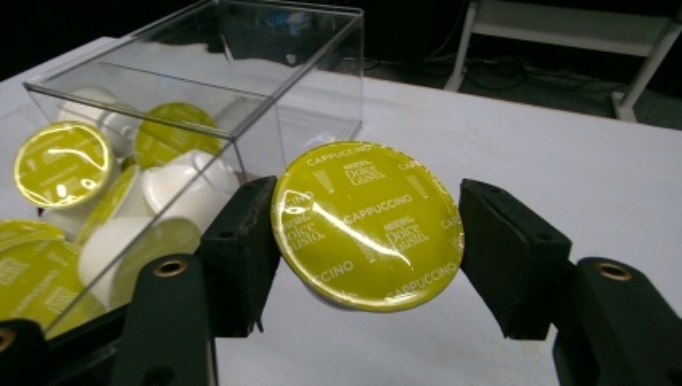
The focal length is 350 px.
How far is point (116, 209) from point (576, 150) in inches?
14.70

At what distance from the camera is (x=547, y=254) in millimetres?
68

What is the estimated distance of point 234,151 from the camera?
173mm

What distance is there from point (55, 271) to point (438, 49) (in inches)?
72.12

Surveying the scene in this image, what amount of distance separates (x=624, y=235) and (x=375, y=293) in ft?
0.898

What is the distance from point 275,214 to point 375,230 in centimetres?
2.5

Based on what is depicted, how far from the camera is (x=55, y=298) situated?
5.75 inches

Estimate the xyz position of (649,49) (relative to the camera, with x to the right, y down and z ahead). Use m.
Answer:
(1.212, -0.564, 1.365)

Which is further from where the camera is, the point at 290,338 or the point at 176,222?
the point at 290,338

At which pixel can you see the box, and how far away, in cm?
(242,103), 21.1 cm

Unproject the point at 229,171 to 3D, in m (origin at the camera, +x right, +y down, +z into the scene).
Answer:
(-0.057, -0.011, 0.179)

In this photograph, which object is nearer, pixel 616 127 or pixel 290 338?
pixel 290 338

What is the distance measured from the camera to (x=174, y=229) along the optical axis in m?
0.156

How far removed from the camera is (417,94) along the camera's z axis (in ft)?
1.343

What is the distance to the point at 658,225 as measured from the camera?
265mm

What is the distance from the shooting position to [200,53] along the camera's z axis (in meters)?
0.329

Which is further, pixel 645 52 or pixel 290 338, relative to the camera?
pixel 645 52

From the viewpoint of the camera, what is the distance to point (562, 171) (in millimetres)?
310
